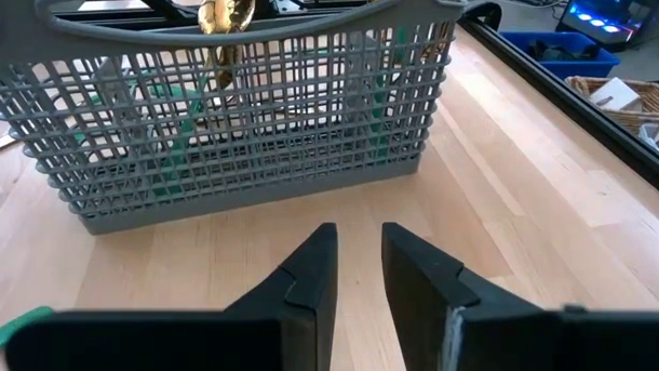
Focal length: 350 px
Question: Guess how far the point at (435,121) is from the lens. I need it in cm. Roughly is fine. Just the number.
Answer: 42

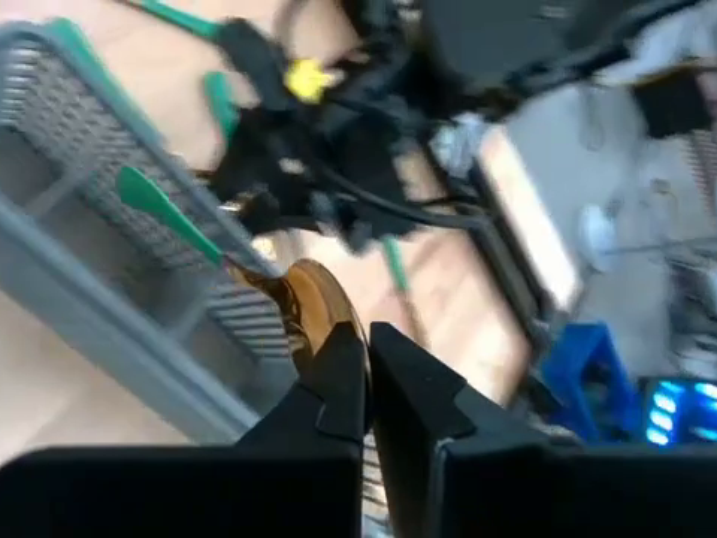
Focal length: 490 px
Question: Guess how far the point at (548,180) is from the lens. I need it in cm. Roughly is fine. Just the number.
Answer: 271

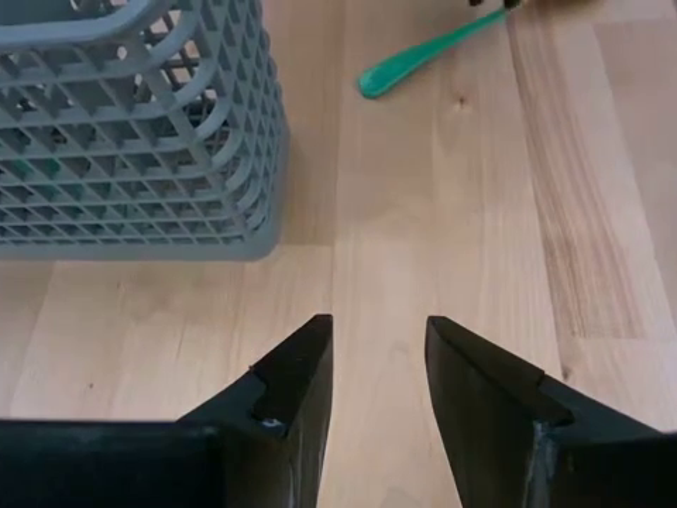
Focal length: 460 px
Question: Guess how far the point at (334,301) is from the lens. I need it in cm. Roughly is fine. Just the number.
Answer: 20

